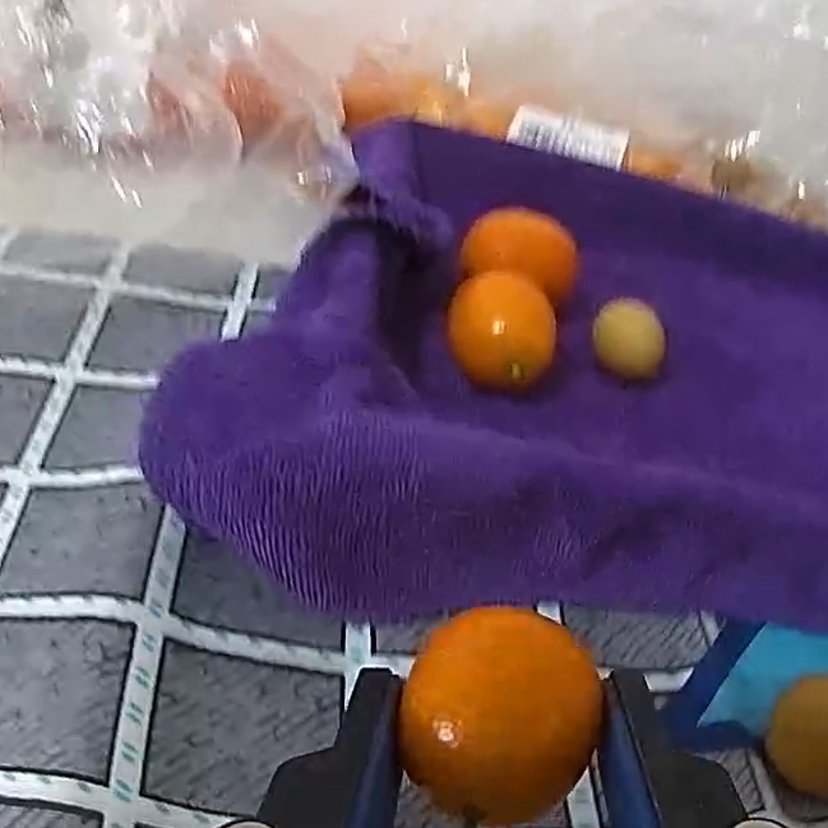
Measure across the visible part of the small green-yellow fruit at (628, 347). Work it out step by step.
Physical size ≈ 2.6 cm
Edges: (628, 299), (628, 382)
Size in pixels = 382 − 299 = 83 px
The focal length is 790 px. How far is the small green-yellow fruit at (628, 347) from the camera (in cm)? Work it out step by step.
Distance from the camera = focal length × physical size / size in pixels = 790 × 2.6 / 83 = 24.7 cm
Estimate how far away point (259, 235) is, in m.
0.246
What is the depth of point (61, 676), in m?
0.129
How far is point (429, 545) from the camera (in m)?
0.153
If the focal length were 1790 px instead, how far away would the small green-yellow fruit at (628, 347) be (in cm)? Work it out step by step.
Distance from the camera = focal length × physical size / size in pixels = 1790 × 2.6 / 83 = 56.1 cm
